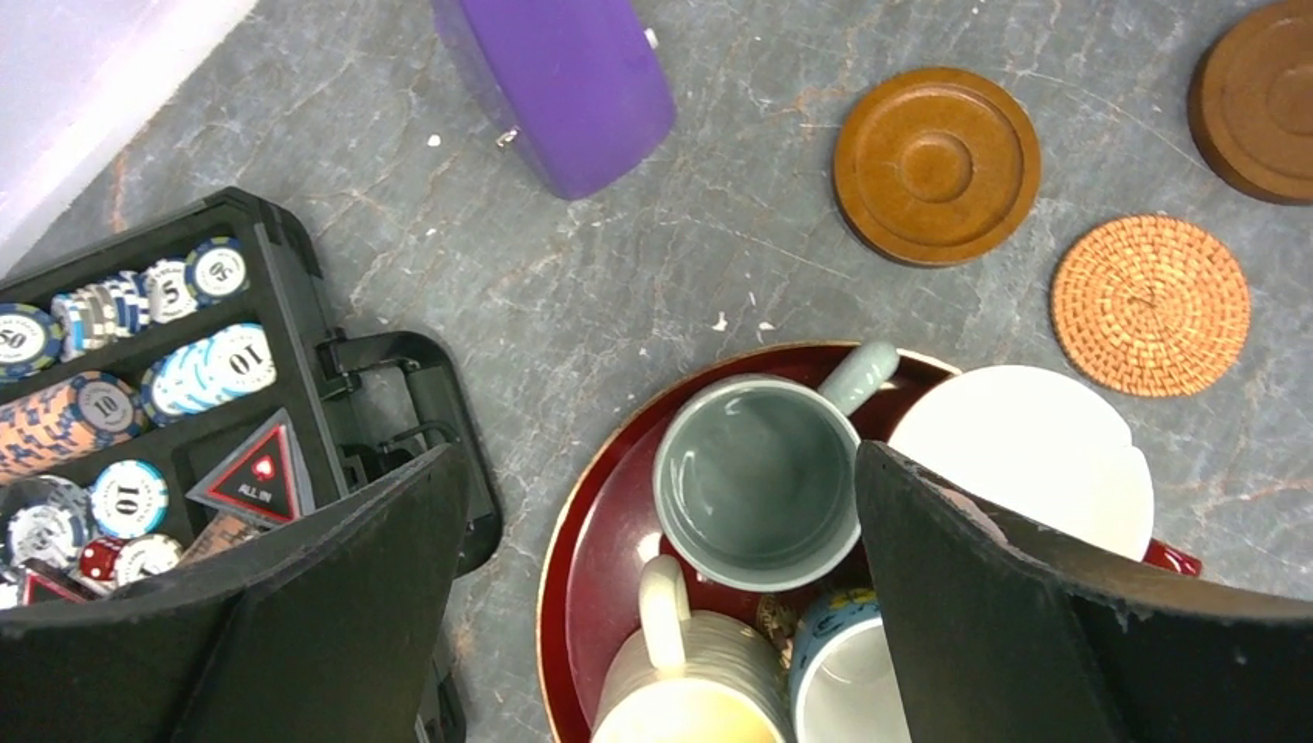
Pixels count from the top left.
How wide does the hand have to open to take the woven coaster at (1151, 293)?
About 0.10 metres, judging by the image.
Can you measure the wide white cup at (695, 677) to the woven coaster at (1151, 293)?
approx 0.31 metres
What's the spatial distance between the red tray at (609, 540) and the grey-blue cup at (759, 445)?
About 0.10 metres.
The grey-blue cup at (759, 445) — depth?
Roughly 0.36 metres from the viewpoint.
